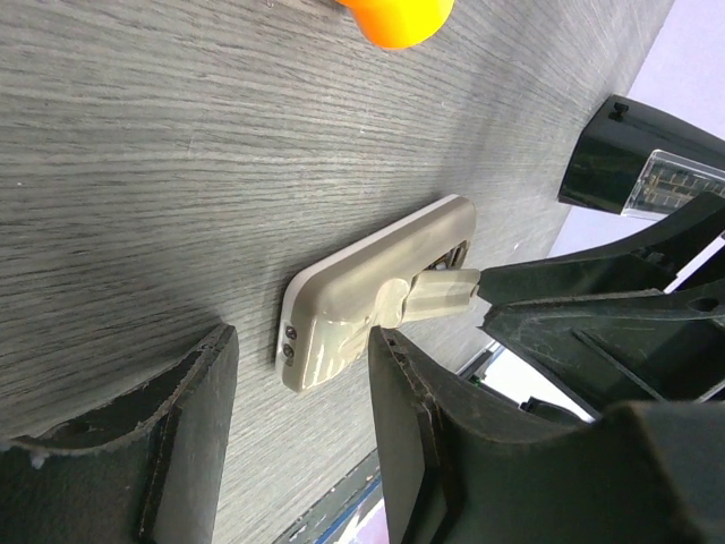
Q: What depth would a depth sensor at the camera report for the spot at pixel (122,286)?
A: 0.11 meters
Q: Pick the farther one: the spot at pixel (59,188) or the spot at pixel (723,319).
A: the spot at pixel (723,319)
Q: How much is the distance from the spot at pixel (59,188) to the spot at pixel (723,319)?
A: 0.23 meters
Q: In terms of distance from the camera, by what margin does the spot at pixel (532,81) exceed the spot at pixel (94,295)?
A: 0.20 meters
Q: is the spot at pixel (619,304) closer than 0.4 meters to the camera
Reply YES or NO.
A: YES
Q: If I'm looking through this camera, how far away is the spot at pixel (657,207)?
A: 0.53 meters
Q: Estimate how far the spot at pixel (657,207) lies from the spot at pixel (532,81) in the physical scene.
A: 0.31 meters
